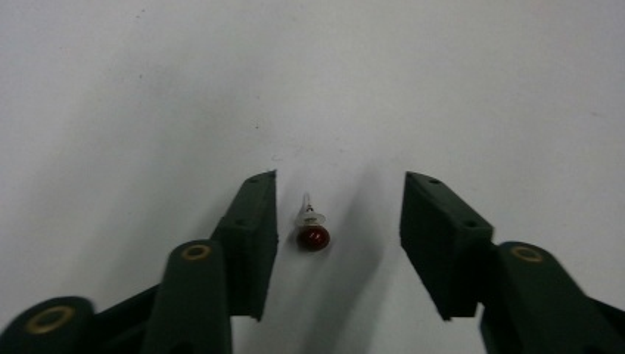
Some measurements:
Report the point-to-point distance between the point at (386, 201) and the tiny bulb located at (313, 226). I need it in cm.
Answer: 3.4 centimetres.
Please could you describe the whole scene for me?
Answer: Two black gripper fingers reach in from the lower left and lower right over a plain, pale surface. Between them lies a small object with a shiny dark red rounded end and a pale, narrow part behind it. The surface is otherwise mostly bare, with soft shadows and a few tiny dark specks.
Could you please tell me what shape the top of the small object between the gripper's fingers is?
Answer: Round and domed
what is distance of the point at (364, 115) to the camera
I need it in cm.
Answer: 13.6 centimetres.
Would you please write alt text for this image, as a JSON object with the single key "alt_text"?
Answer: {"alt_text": "A small dark red, bulb-like object on a pale surface between two black gripper fingers."}
